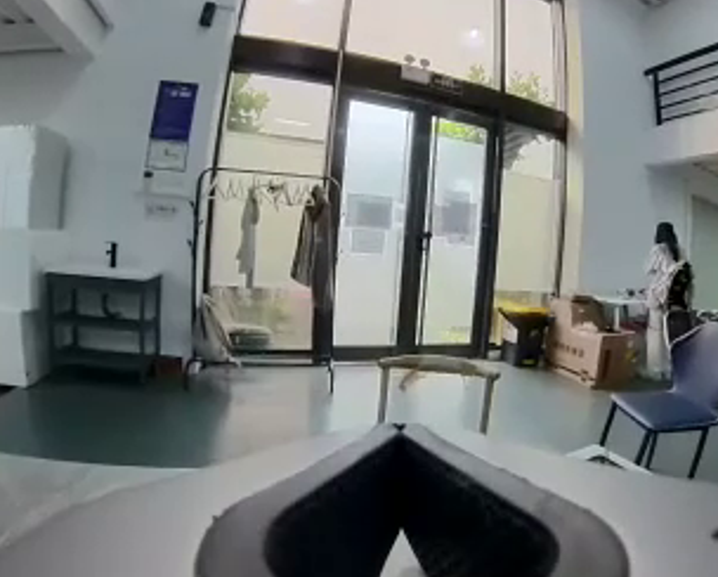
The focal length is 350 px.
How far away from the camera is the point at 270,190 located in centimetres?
236.0

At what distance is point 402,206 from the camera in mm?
2966

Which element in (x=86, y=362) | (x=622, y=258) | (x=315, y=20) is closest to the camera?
(x=86, y=362)

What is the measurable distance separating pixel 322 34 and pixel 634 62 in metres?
3.607

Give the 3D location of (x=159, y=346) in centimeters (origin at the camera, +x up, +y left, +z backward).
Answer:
(-42.3, 141.1, -240.3)

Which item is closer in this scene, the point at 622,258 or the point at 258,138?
the point at 258,138

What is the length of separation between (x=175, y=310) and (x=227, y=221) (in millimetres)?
766

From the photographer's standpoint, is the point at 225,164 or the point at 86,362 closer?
the point at 86,362

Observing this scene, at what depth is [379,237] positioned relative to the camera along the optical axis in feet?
9.713

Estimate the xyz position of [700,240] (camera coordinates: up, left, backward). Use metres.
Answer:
(0.563, -4.568, -3.546)

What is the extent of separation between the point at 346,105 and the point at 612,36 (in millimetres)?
3279

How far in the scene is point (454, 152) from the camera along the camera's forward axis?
299.8cm

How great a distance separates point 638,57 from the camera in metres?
2.986

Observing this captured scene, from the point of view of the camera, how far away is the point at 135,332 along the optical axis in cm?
231.8

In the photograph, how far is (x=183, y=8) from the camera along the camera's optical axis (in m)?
2.109

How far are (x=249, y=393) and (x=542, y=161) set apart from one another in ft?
11.066

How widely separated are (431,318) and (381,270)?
0.636 metres

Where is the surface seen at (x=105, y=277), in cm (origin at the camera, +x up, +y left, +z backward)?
(4.0, 156.5, -199.7)

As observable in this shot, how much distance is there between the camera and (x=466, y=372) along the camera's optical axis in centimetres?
110.1

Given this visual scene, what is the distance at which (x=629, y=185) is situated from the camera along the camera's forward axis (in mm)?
3139

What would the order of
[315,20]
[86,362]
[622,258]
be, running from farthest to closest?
1. [622,258]
2. [315,20]
3. [86,362]

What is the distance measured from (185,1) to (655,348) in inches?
191.97

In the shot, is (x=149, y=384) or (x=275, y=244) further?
(x=275, y=244)
